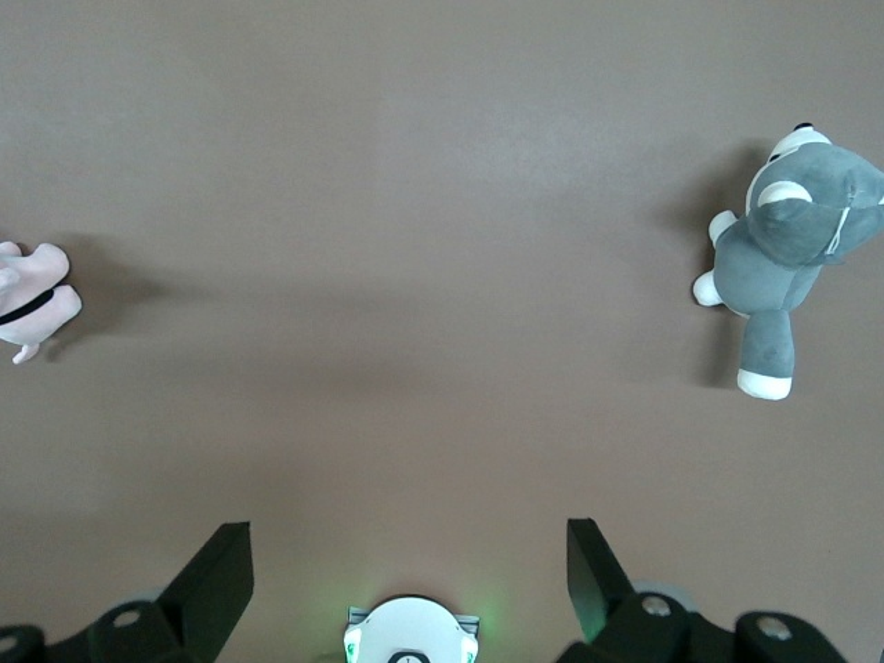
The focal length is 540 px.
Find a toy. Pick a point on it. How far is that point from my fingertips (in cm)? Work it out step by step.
Where the fingertips would meet: at (410, 528), depth ≈ 16.4 cm
Toy: at (815, 200), depth ≈ 47.5 cm
Ahead = object depth - fingertip depth = 47.5 - 16.4 = 31.1 cm
Right of the fingertips ≈ 34.3 cm
Down from the fingertips ≈ -17.9 cm
Straight-line distance = √(ahead² + right² + down²) = √(31.1² + 34.3² + (-17.9)²) = 49.6 cm
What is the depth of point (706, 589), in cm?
73.8
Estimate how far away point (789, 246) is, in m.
0.505
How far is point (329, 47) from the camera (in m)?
0.585
